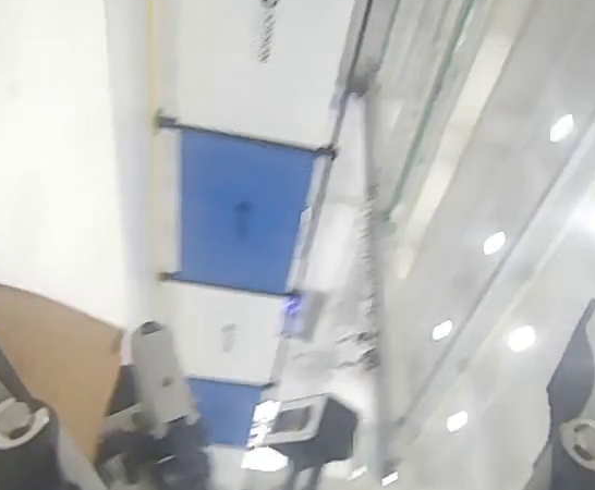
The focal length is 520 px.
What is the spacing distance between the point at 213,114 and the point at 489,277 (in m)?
3.603

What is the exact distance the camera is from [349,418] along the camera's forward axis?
32.3cm

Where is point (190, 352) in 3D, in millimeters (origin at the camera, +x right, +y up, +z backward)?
(-1005, -1006, -4875)

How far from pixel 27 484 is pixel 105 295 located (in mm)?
631

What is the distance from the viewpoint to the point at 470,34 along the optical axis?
201.05 inches

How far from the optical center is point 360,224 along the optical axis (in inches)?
265.75

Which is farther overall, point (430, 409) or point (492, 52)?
point (430, 409)

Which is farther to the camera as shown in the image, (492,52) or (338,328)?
(338,328)

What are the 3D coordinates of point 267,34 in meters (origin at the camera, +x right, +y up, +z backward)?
(-0.168, 1.184, -3.007)

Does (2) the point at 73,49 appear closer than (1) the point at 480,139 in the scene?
Yes

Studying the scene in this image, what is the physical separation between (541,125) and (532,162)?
0.365 metres

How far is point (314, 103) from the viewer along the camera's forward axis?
10.597 ft

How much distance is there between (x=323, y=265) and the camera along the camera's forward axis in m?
6.928

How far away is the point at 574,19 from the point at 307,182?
2.887m

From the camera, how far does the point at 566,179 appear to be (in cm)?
460.5

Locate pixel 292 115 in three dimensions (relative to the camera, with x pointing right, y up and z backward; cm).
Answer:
(-2.9, 79.8, -329.6)

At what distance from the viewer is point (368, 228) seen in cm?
676.0

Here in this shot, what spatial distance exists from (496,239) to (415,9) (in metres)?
2.536

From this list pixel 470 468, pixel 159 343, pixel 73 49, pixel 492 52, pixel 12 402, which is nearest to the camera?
pixel 12 402

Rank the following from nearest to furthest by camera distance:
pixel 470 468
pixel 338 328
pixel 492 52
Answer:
pixel 492 52
pixel 470 468
pixel 338 328

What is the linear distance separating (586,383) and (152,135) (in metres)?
3.623

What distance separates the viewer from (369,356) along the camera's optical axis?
7213mm

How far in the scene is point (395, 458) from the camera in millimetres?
6559
